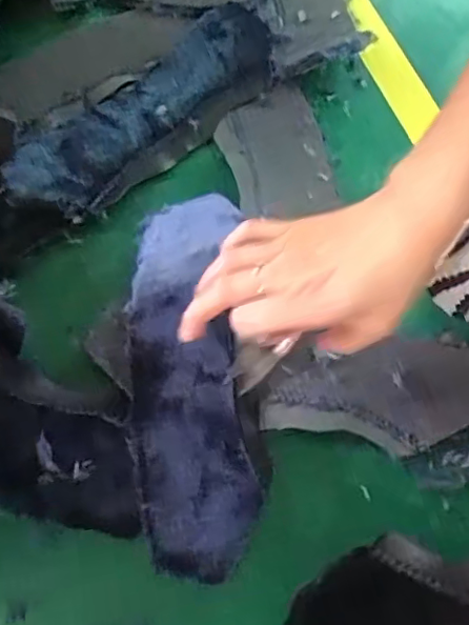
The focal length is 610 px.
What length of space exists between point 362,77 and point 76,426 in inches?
17.44

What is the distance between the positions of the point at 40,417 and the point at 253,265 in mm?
185

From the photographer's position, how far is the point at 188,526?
1.387 ft

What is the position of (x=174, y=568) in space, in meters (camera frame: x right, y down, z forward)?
(-0.041, 0.173, 0.413)

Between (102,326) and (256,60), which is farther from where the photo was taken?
(256,60)

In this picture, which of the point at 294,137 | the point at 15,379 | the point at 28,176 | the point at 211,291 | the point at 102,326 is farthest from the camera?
the point at 294,137

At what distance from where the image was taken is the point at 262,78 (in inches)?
23.13

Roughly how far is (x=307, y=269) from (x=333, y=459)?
0.573 ft

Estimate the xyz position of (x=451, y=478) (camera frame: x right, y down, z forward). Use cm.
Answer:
(16.3, 12.4, 46.5)

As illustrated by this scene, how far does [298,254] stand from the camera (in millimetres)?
364

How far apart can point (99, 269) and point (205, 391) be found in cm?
15.4

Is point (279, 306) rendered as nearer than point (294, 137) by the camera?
Yes

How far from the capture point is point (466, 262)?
0.391m

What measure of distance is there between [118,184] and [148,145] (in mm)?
51

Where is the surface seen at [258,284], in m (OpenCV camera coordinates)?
(0.014, -0.017, 0.369)

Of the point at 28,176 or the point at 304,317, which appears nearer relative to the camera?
the point at 304,317

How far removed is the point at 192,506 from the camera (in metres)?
0.428

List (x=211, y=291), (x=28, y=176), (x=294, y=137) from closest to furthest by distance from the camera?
(x=211, y=291), (x=28, y=176), (x=294, y=137)

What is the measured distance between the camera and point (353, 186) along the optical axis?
0.569 m

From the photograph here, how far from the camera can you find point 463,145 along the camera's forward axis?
333 mm

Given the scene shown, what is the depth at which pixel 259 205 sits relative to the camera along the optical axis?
0.509m

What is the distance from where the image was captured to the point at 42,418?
0.422 m

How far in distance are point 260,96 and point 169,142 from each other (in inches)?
3.99
